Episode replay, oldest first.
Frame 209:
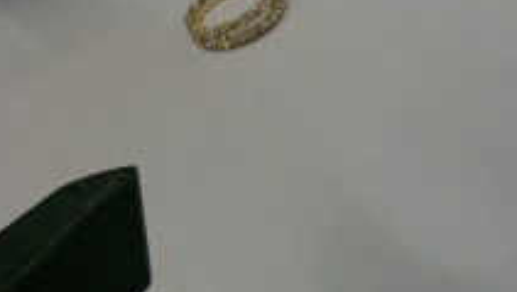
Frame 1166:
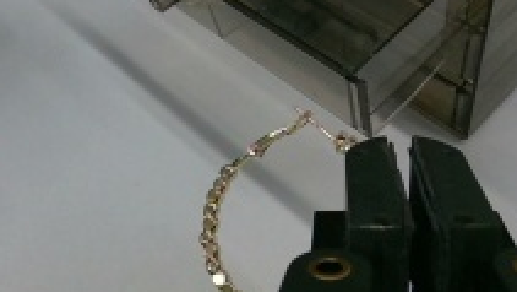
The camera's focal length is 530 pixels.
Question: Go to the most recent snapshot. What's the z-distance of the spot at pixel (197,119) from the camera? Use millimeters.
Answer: roughly 288 millimetres

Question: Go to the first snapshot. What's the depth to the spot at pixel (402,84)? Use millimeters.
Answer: roughly 177 millimetres

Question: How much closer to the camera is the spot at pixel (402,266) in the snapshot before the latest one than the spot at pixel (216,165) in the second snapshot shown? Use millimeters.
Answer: 133 millimetres

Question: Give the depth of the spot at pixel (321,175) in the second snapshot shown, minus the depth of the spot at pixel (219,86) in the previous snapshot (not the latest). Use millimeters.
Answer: 43 millimetres

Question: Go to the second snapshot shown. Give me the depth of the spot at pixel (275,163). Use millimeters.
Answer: roughly 262 millimetres

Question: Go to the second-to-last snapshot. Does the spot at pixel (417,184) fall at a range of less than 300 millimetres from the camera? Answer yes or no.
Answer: yes

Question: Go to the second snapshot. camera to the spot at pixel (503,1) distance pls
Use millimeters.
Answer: roughly 182 millimetres

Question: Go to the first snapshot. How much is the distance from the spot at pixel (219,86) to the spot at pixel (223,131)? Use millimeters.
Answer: roughly 24 millimetres

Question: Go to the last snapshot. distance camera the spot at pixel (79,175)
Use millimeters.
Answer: roughly 281 millimetres

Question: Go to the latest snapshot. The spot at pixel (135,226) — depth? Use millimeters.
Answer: roughly 257 millimetres

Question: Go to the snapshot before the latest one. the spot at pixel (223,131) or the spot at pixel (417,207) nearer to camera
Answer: the spot at pixel (417,207)

